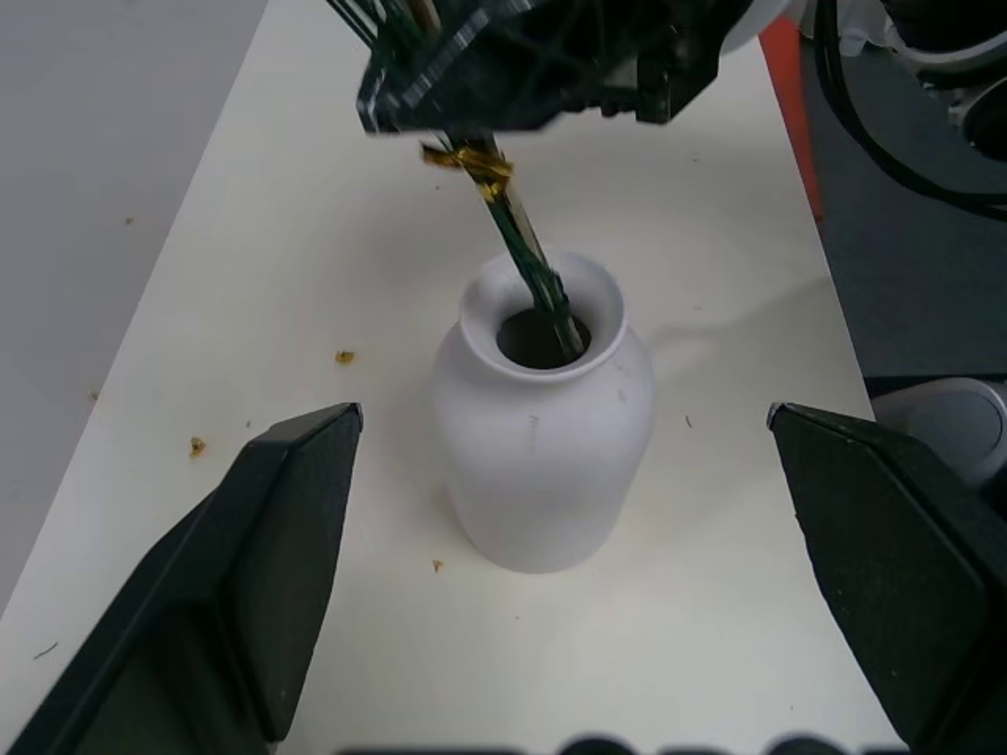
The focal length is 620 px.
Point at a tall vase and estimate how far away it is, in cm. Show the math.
Pixel: (543, 447)
Opposite edges: (433, 413), (653, 413)
Apparent span = 653 - 433 = 220 px
Physical span: about 6.6 cm
Depth = focal length * physical span / apparent span = 620 * 6.6 / 220 = 18.6 cm
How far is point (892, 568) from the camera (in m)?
0.07
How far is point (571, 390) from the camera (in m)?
0.17
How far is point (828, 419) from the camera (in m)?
0.09
